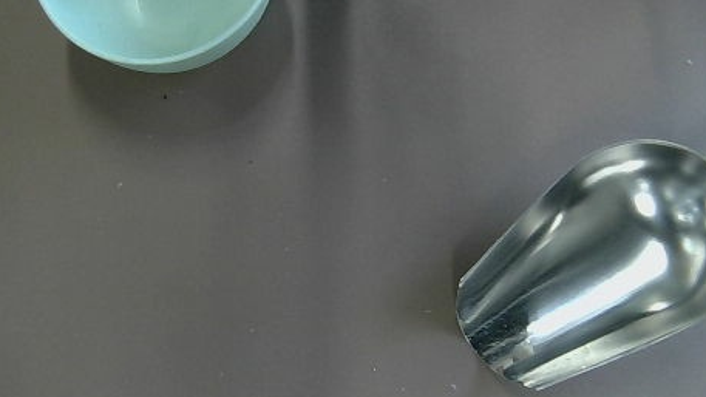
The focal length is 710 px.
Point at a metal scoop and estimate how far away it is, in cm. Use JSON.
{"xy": [632, 247], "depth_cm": 36.5}
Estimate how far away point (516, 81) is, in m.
0.40
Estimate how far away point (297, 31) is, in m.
0.42
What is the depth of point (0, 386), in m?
0.41
